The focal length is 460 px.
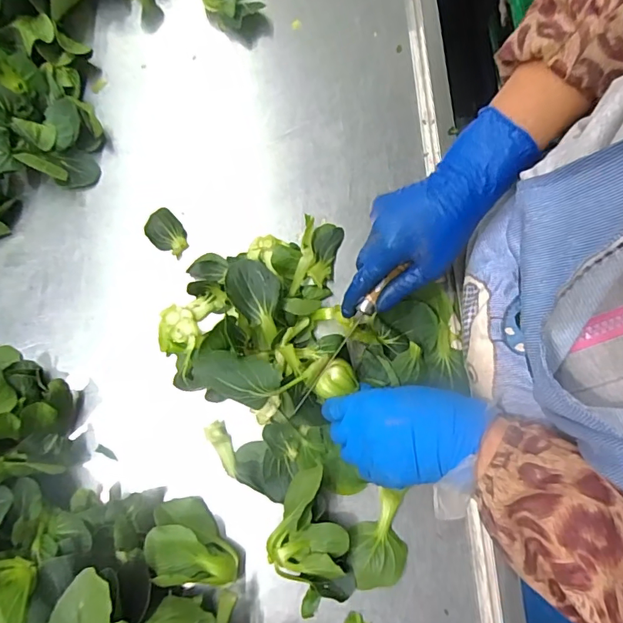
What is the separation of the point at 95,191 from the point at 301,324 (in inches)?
9.91

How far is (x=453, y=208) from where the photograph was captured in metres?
0.348

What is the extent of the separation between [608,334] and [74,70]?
0.512m

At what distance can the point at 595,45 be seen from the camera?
11.58 inches

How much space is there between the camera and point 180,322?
419mm

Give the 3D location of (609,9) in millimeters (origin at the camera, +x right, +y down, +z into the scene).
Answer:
(195, -197, 302)

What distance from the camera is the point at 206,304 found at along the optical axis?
43.3cm

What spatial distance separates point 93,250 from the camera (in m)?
0.450

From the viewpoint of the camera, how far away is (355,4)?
0.516 meters

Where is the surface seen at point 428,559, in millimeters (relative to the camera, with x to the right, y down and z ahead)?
(97, 206, 384)

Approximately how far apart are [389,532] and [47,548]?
0.265 meters

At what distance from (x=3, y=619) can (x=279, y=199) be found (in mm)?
386

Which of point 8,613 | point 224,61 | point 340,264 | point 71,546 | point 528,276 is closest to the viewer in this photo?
point 528,276

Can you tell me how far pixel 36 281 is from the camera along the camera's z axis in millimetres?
445

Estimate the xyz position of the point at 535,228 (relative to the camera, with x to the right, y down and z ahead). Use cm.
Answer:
(12.8, -4.7, 26.4)

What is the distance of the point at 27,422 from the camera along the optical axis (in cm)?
36.7

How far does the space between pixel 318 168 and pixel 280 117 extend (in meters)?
0.071

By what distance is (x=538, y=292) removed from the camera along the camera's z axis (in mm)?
251

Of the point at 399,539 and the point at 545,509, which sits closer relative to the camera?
the point at 545,509

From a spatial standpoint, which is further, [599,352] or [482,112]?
[482,112]

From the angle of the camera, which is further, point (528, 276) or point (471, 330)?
point (471, 330)

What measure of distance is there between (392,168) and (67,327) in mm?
351

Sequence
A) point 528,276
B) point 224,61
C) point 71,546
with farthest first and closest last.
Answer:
point 224,61 → point 71,546 → point 528,276
